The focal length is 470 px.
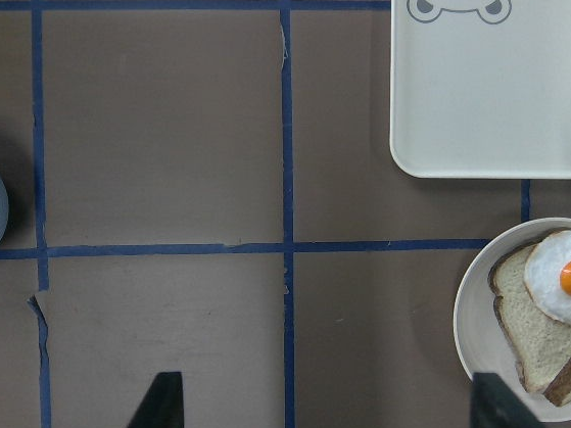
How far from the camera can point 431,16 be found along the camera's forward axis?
469 mm

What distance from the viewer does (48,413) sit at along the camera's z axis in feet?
1.53

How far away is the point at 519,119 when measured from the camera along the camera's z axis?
0.47 m

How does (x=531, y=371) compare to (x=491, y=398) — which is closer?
(x=491, y=398)

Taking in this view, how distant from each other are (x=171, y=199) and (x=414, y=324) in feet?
0.90

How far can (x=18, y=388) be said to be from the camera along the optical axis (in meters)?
0.46

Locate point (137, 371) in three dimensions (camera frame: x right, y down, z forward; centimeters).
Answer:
(-14.6, 15.5, 46.8)

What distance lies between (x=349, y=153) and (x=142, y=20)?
0.24 m

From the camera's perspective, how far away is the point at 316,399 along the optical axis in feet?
1.56

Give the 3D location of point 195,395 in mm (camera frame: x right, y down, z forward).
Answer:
(-89, 181, 470)

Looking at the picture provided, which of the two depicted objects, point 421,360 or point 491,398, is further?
point 421,360

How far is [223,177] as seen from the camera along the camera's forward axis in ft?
1.53

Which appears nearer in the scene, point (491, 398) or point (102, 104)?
point (491, 398)

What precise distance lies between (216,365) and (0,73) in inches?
13.94

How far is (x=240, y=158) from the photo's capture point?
468 millimetres

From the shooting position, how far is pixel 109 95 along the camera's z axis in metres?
0.46

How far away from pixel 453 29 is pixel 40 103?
41.2cm

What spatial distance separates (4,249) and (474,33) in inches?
20.04

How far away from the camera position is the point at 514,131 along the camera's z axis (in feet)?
1.55

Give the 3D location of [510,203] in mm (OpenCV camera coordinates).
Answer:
(227, -10, 478)

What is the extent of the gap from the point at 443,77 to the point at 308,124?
0.466 feet
